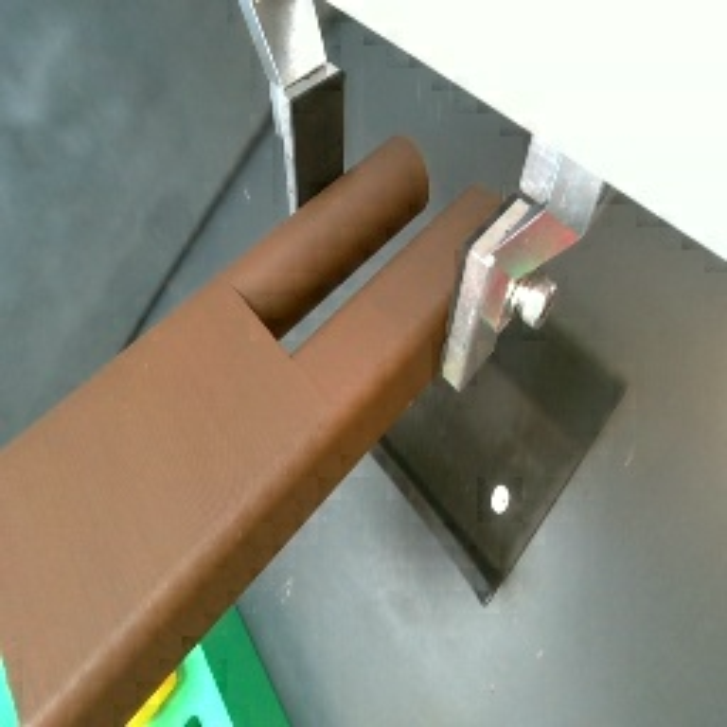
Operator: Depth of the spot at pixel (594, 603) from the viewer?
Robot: 9.4 inches
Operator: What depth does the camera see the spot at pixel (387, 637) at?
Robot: 10.9 inches
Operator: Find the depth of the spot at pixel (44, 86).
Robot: 13.6 inches
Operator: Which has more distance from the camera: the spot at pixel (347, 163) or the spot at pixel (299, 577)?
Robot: the spot at pixel (347, 163)
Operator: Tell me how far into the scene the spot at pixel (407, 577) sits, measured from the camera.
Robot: 11.0 inches
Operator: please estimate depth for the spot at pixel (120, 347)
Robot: 15.9 inches
